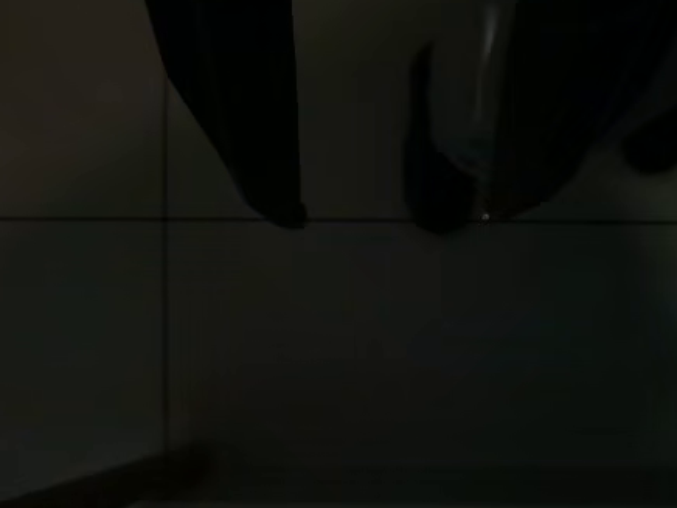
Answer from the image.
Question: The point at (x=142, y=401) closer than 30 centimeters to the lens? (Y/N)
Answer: N

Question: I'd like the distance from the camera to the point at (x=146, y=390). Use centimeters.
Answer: about 67.4 centimeters

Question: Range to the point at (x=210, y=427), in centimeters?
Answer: about 67.4 centimeters

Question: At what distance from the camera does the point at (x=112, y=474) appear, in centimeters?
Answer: about 52.6 centimeters

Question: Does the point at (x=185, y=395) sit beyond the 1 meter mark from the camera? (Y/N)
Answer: N

